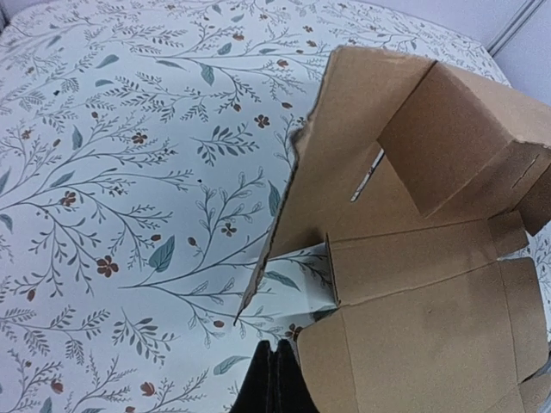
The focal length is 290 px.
What's the depth to the point at (463, 170), in inches? 4.7 inches.
What's the depth to the point at (275, 373), in inches? 2.8 inches.
What's the depth to the point at (417, 114), in inches? 5.3 inches.
What's the depth to the point at (378, 155), in inches? 6.8 inches.
What's the depth to the point at (286, 281), in inches? 9.6 inches.
What's the depth to the point at (362, 96), in inches? 5.0 inches.
